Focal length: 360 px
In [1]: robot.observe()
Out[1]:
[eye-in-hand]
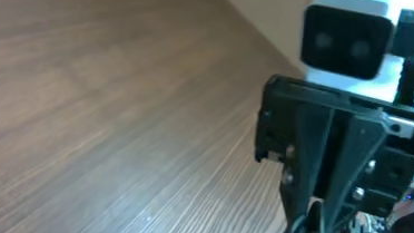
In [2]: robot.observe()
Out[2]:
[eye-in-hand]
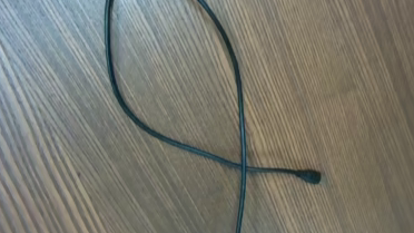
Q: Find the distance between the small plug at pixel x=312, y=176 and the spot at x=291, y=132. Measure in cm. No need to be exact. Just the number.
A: 4
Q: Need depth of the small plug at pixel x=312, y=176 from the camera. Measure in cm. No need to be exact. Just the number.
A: 29
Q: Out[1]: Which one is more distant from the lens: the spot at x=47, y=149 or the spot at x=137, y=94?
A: spot at x=137, y=94
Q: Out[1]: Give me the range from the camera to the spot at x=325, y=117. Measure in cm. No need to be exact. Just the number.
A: 18
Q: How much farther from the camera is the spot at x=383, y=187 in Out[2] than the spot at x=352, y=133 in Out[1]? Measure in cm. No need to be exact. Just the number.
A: 12
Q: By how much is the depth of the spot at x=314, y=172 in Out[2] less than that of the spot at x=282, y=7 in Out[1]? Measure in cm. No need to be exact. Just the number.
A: 60
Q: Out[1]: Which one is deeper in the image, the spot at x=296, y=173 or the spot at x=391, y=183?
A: spot at x=391, y=183
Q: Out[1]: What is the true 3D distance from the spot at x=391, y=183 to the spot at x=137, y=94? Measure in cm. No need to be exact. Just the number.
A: 35
